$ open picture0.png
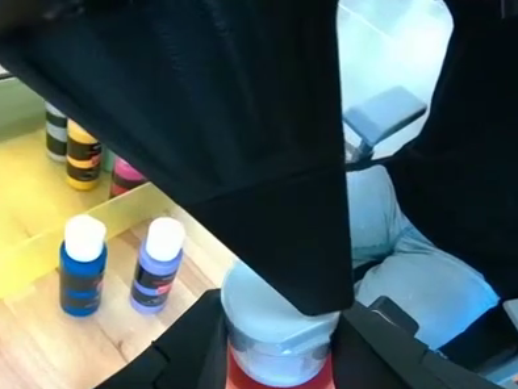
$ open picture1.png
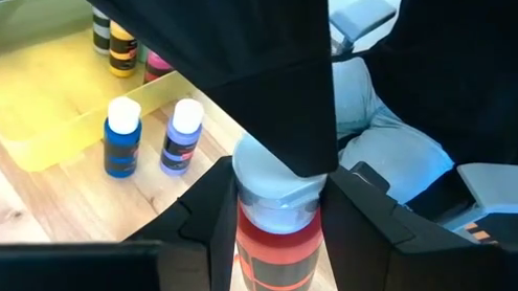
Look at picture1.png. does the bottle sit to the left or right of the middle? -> left
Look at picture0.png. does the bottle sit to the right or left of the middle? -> left
